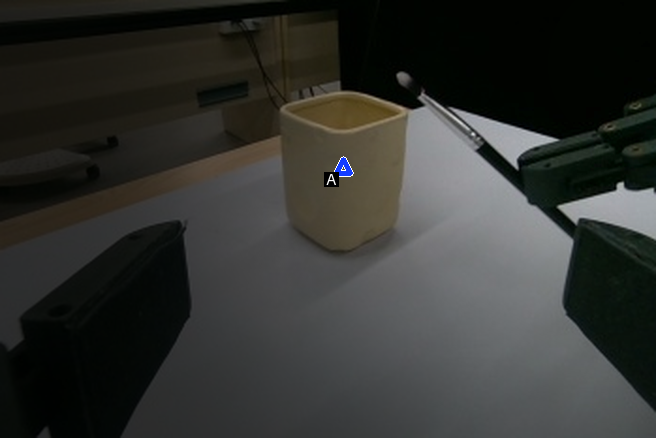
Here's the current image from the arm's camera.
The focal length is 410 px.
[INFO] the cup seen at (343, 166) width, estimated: 0.097 meters
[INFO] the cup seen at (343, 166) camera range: 0.290 meters
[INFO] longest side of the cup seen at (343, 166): 0.139 meters
